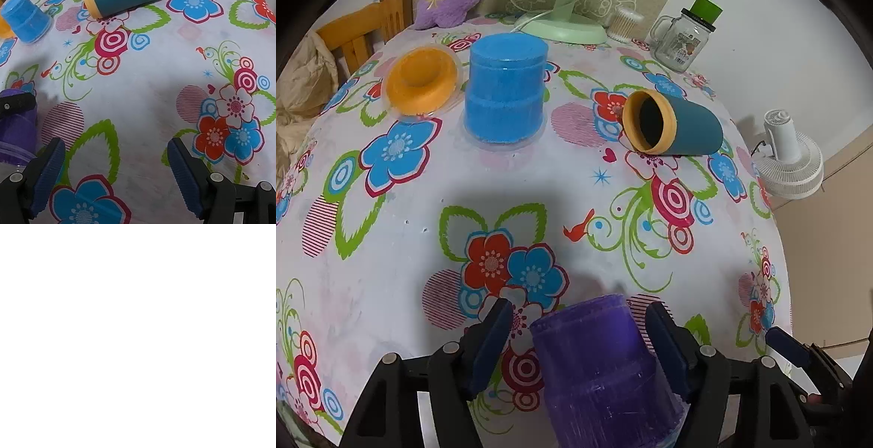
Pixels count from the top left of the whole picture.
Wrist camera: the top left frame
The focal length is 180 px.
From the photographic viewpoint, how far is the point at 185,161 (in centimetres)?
9.4

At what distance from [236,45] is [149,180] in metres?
0.173

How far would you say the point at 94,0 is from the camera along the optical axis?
200mm

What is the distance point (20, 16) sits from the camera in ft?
0.699

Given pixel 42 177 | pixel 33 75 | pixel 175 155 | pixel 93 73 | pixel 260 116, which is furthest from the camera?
pixel 33 75

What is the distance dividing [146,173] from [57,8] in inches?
13.04

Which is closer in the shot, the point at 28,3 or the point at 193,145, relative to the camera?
the point at 193,145

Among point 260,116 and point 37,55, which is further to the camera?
point 37,55

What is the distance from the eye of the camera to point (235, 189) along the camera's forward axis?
0.071m

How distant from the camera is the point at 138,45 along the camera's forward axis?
0.209 meters

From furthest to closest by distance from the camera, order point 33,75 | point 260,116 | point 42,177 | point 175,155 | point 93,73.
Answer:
1. point 33,75
2. point 93,73
3. point 260,116
4. point 175,155
5. point 42,177

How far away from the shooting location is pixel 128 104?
185mm

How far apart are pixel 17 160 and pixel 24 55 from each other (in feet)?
0.653

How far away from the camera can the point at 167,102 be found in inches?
6.93

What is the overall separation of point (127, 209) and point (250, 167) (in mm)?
116

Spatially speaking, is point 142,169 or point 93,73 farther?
point 93,73

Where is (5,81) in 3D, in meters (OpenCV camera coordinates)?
(-0.225, -0.047, 0.249)

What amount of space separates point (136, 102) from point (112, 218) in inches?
4.54

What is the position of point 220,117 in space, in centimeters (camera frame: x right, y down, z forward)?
(7.7, 0.7, 15.9)

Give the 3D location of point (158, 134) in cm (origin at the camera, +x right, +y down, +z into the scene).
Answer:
(1.9, 2.1, 16.8)

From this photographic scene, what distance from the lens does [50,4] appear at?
0.307m

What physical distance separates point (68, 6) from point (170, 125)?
287mm

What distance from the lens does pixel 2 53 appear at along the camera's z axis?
0.947 ft
